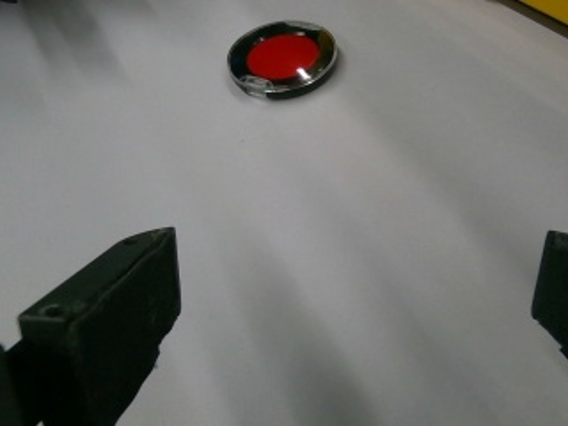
(1) I'm trying to figure out if the disc at pixel <283, 59> or pixel <165, 339> is closer to the camera. Which?
Solution: Pixel <165, 339> is nearer.
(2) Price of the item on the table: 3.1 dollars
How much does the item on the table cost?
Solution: It costs 3.1 dollars.
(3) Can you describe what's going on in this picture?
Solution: A gripper's two dark jaws are open over a pale, smooth surface with soft shadows on it. Farther away lies a small round object with a red center and a dark, shiny rim, and a bit of something yellow shows in the top right corner.
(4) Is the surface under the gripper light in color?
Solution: Yes, the surface is a pale whitish grey.
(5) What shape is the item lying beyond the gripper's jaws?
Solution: It is round and fairly flat, like a disc.
(6) Tell me which of pixel <114, 389> and pixel <185, 323> is more distant from the lens.
Solution: Pixel <185, 323> is further.
